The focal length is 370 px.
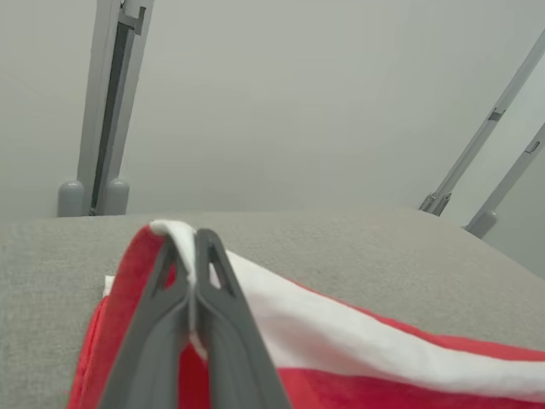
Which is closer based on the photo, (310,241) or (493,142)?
(310,241)

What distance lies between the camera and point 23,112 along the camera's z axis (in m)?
0.44

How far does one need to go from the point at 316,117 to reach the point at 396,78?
0.672ft

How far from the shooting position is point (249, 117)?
67.1 centimetres

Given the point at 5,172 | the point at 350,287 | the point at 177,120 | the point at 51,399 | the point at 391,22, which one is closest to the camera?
the point at 51,399

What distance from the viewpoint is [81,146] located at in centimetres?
51.6

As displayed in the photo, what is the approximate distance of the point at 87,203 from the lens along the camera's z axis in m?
0.57

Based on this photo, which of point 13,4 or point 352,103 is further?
point 352,103

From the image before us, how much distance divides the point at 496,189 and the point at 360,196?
50.8 cm

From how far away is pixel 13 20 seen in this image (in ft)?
1.26

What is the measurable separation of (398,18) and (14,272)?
766 mm

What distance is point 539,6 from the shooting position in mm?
918

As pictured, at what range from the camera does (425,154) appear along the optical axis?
1068 millimetres

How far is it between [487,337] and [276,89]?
0.49m

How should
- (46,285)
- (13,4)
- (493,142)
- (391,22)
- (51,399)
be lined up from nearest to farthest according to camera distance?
(51,399) < (46,285) < (13,4) < (391,22) < (493,142)

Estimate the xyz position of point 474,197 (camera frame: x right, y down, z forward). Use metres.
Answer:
(0.624, -0.022, 1.283)

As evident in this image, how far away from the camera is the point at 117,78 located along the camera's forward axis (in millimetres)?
505

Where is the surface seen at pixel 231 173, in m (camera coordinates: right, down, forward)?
(-0.082, -0.062, 0.723)

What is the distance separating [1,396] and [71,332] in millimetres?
48

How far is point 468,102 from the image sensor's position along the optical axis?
40.90 inches

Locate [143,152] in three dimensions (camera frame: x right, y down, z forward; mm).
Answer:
(-214, -88, 592)

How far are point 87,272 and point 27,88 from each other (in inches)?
13.30

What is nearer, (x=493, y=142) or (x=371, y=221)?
(x=371, y=221)
